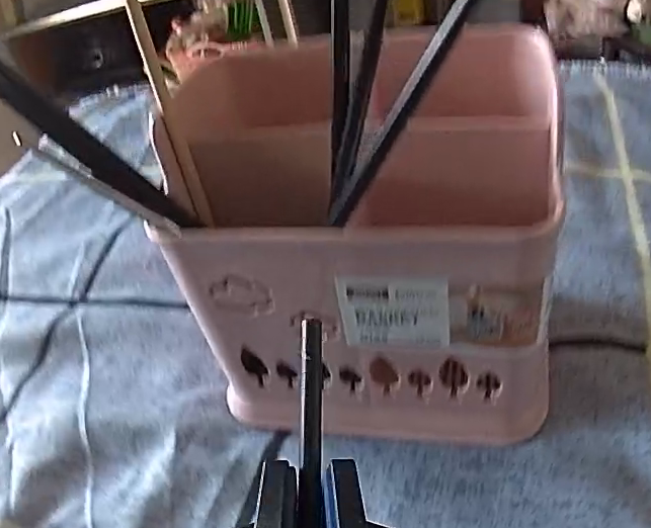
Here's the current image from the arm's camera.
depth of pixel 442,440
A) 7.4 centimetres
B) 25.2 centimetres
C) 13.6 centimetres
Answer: B)
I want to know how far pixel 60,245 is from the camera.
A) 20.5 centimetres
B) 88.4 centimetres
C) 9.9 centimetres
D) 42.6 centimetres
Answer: D)
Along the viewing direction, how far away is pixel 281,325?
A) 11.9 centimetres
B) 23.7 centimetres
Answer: B)
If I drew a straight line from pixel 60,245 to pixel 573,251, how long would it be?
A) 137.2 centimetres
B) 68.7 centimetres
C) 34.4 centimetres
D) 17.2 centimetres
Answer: C)
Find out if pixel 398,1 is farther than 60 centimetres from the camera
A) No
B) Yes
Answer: B)
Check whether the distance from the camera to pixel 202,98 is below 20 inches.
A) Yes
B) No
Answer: A)
